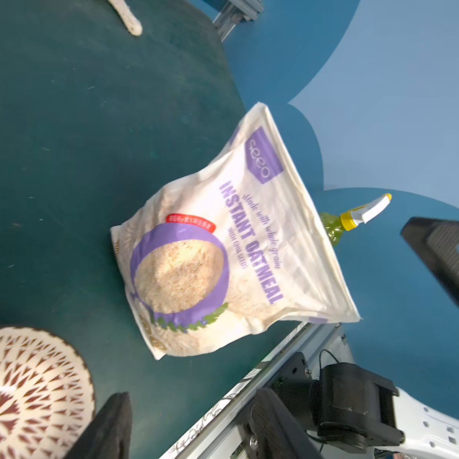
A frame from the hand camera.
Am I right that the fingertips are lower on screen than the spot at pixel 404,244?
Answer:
Yes.
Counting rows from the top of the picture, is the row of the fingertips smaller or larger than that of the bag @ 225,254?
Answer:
Larger.
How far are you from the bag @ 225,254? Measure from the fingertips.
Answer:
12.0 centimeters.
